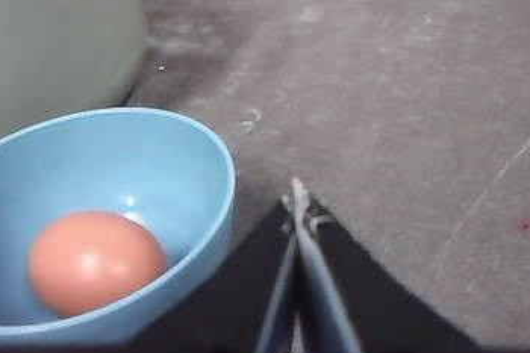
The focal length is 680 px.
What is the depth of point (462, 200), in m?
0.316
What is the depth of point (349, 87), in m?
0.408
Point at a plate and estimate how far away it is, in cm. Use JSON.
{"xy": [167, 159], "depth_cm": 30.1}
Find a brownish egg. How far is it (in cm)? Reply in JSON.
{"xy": [97, 261], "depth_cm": 25.6}
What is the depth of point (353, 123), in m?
0.375
